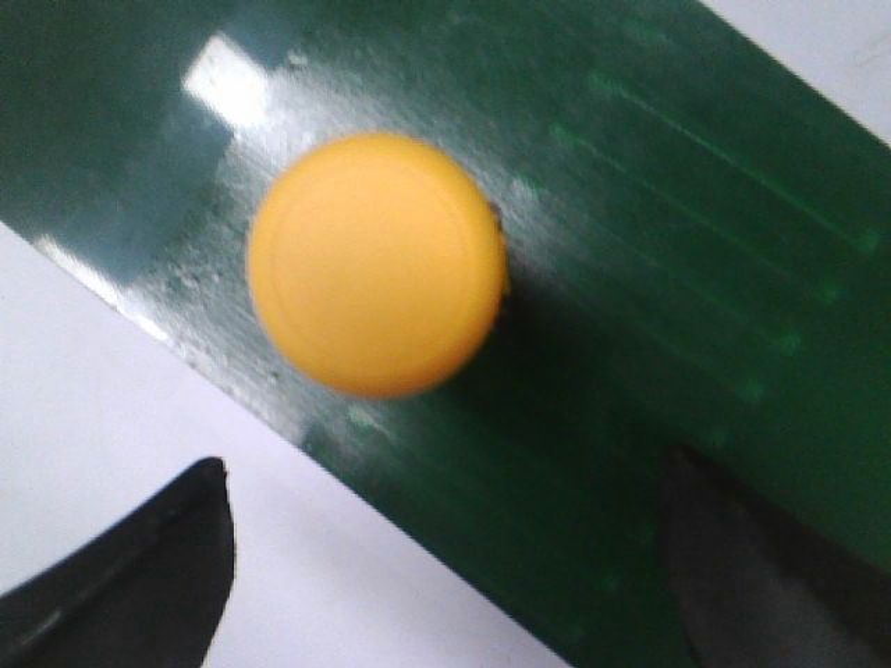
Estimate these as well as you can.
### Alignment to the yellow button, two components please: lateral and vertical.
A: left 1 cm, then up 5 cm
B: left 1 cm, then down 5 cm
A

